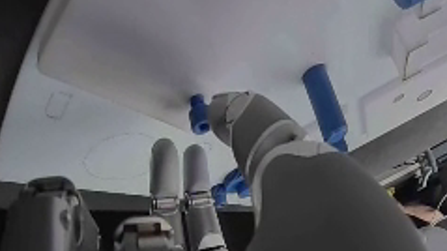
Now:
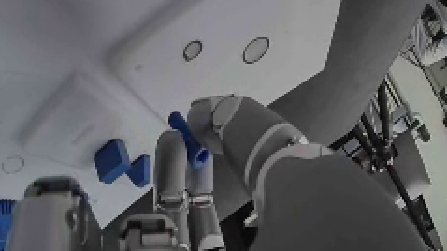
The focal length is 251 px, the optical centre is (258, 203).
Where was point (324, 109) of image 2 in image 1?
[445, 117]
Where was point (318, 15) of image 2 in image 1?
out of view
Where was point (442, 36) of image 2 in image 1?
out of view
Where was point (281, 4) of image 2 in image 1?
[442, 73]
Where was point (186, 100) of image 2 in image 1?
[380, 115]
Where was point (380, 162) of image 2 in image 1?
out of view
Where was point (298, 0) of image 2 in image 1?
out of view
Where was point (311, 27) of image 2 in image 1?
out of view
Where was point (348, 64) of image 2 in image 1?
out of view
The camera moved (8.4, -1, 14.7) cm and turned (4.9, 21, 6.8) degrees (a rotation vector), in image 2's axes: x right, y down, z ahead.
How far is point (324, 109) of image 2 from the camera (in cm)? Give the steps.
Match in image 1: (445, 117)
Lens distortion: too large to triangulate
Depth by eye ≈ 42.6 cm
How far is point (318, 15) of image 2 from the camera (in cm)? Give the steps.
Match in image 1: out of view, so can't triangulate
Depth by eye ≈ 17.9 cm
